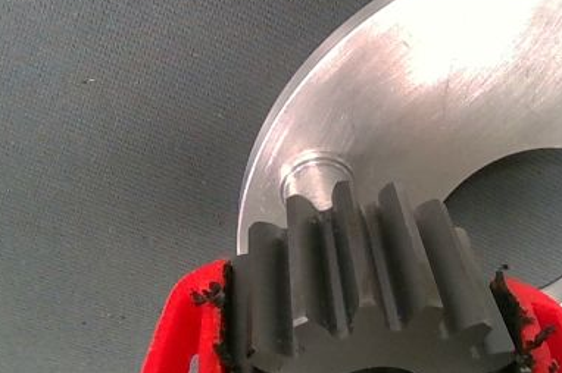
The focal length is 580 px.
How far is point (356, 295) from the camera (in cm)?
7.3
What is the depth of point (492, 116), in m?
0.123
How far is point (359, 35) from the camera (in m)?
0.111
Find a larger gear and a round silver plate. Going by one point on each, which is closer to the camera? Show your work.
Larger gear: at (372, 344), depth ≈ 7.5 cm
Round silver plate: at (503, 53), depth ≈ 11.6 cm
Compare the depths: 7.5 < 11.6
Closer to the camera: larger gear
